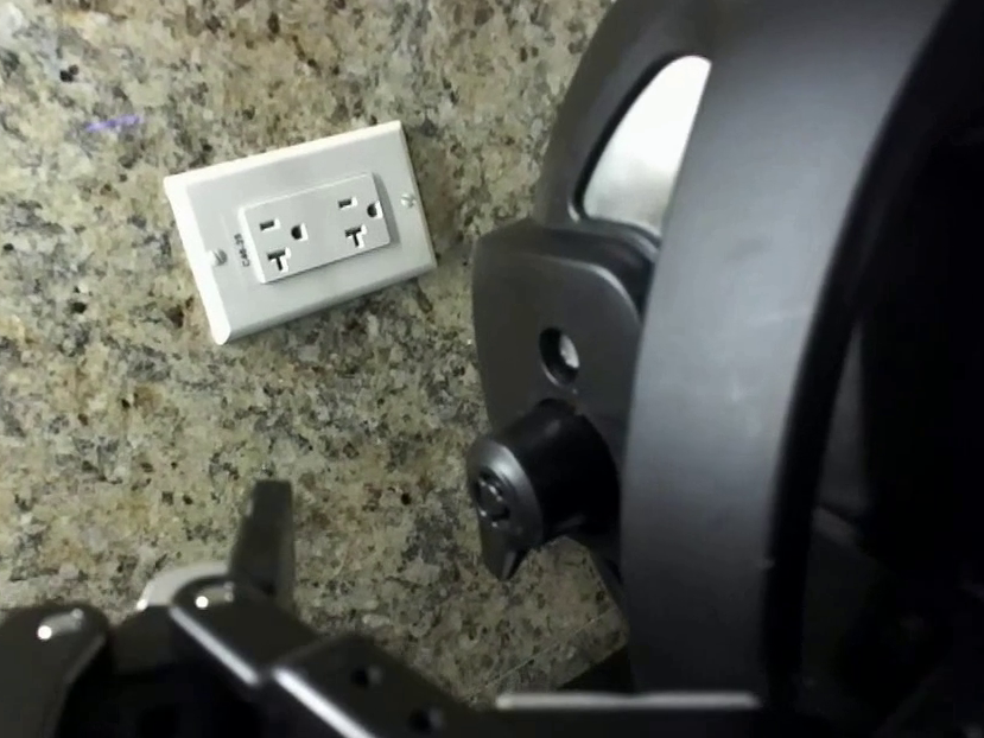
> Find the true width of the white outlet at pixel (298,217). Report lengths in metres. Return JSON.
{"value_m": 0.070}
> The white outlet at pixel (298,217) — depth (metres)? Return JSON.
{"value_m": 0.384}
